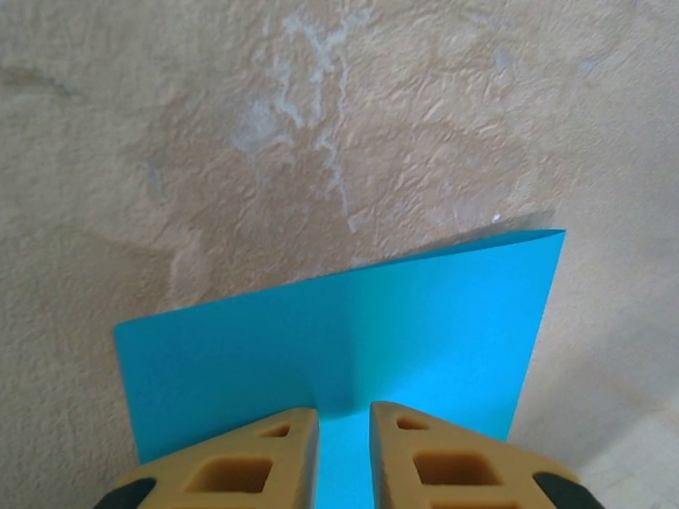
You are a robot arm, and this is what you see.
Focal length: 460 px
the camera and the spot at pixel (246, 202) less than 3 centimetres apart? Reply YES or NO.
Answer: NO
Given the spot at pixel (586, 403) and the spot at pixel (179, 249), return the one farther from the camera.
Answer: the spot at pixel (586, 403)
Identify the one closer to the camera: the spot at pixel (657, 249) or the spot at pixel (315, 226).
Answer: the spot at pixel (315, 226)
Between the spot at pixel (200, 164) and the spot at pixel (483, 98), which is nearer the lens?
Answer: the spot at pixel (200, 164)
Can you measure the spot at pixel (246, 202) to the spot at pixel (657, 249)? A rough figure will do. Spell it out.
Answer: fifteen centimetres
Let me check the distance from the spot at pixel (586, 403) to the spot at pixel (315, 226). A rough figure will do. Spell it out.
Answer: fifteen centimetres
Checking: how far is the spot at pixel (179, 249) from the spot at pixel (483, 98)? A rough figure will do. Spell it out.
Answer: six centimetres
